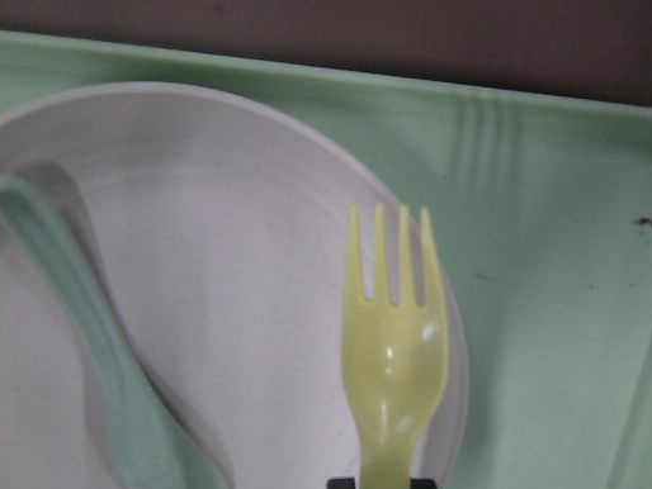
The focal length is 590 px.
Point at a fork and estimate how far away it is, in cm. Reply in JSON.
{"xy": [395, 361], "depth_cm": 14.8}
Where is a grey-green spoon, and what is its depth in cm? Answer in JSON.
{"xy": [170, 478], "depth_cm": 22.8}
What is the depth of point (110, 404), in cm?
21.3
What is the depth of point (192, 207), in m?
0.199
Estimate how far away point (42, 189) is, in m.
0.193
